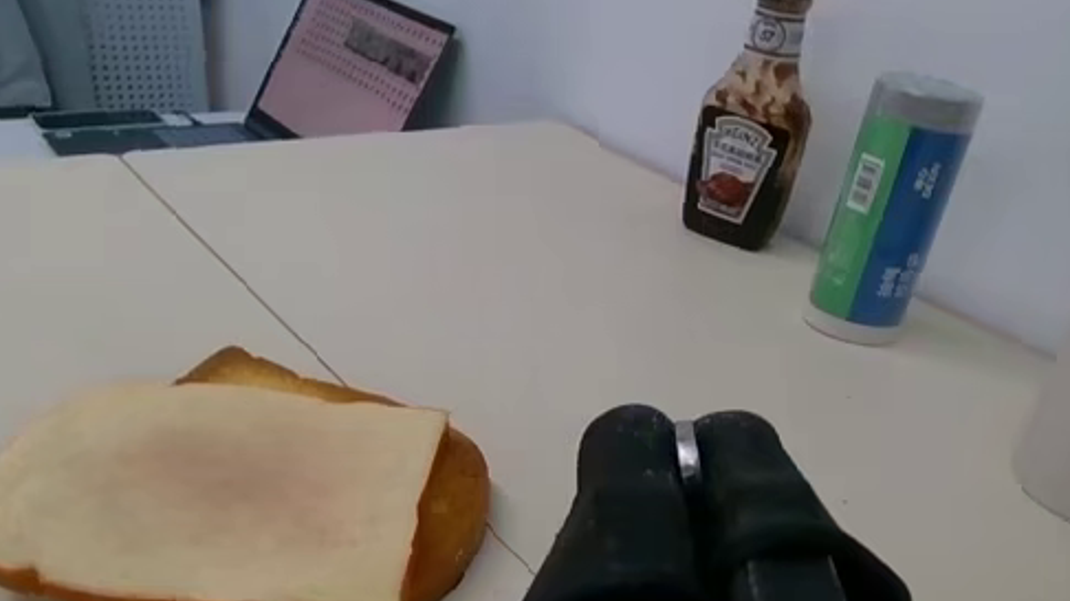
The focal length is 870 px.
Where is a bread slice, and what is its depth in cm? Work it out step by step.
Pixel: (86, 516)
Edges: (1, 458), (484, 521)
Size in pixels = √((484 − 1)² + (521 − 458)²) = 487 px
Real size ≈ 15.3 cm
Depth = focal length × real size ÷ size in pixels = 870 × 15.3 ÷ 487 = 27.3 cm
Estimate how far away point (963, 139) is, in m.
0.460
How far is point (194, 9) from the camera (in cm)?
134.8
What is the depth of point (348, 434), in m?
0.310
